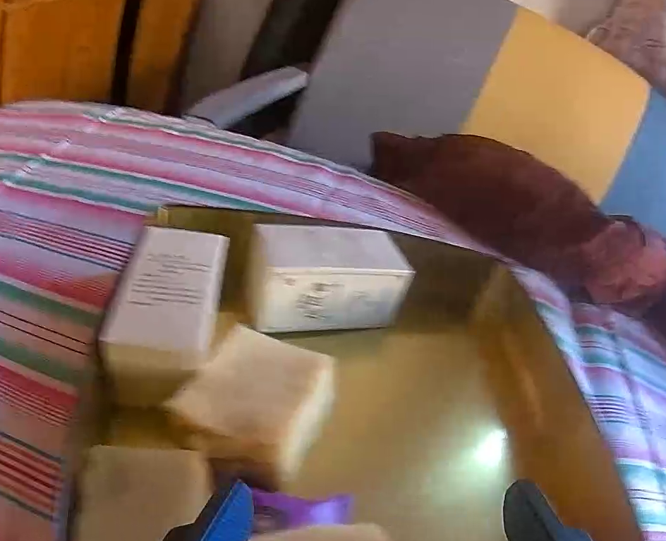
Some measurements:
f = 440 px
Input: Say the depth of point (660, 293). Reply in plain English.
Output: It's 447 mm away.
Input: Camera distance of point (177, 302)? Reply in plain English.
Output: I'd say 206 mm.
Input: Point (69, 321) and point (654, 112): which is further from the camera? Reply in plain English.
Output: Point (654, 112), it's more distant.
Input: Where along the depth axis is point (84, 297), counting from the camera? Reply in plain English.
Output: That's 264 mm.
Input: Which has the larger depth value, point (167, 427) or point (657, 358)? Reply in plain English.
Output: That's point (657, 358).
